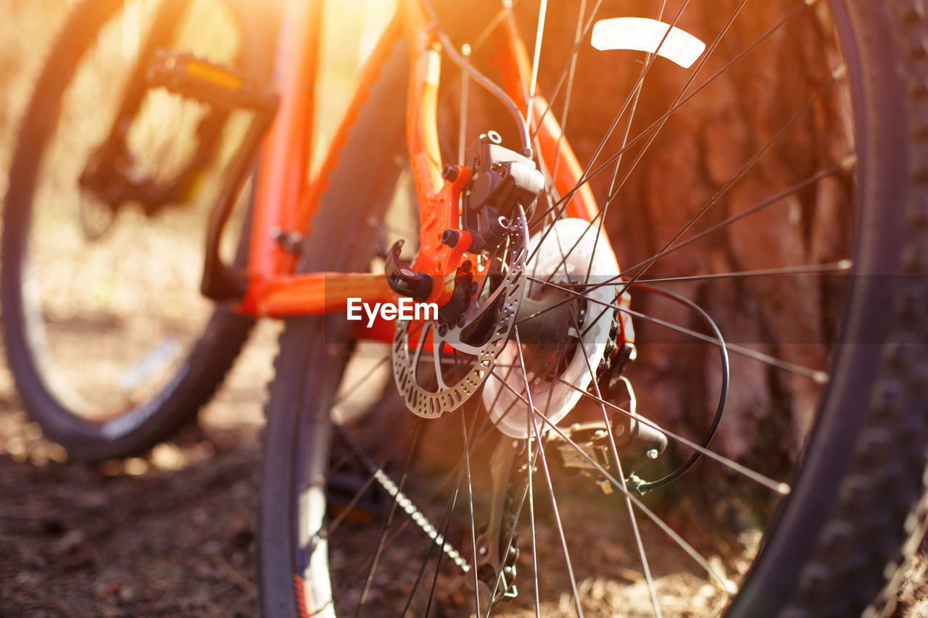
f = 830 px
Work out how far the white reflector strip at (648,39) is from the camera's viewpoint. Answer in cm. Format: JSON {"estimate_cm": 54.0}
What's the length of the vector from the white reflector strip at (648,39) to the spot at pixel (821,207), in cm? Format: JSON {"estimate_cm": 34.5}
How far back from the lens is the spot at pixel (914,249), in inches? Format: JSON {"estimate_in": 15.3}
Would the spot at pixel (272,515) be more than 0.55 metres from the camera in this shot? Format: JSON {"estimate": true}
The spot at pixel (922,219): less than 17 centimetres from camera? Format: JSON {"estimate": false}
